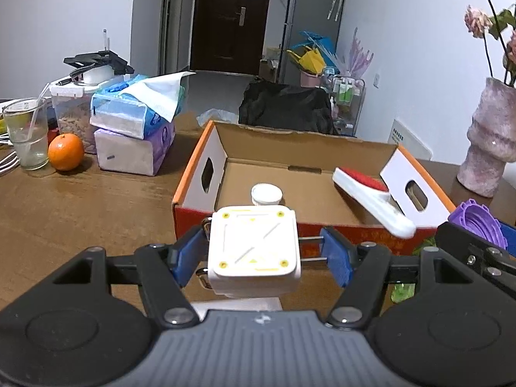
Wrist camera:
the white cube charger at (253,254) width (real): 0.04 m
camera range to the white cube charger at (253,254): 0.12 m
farthest of the purple cap at (473,216) and the orange at (65,151): the orange
